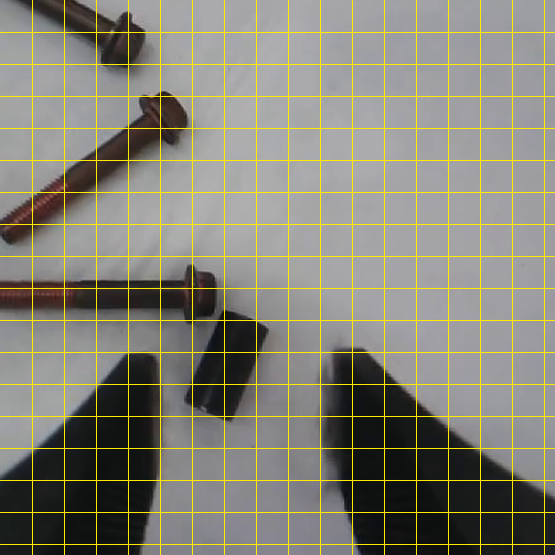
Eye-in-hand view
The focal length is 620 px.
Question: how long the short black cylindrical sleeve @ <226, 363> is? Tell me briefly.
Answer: The maximum extent of the short black cylindrical sleeve @ <226, 363> is roughly 3.4 cm.

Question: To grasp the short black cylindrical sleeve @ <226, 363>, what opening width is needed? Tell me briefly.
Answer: For the short black cylindrical sleeve @ <226, 363>, the width is 1.7 cm.

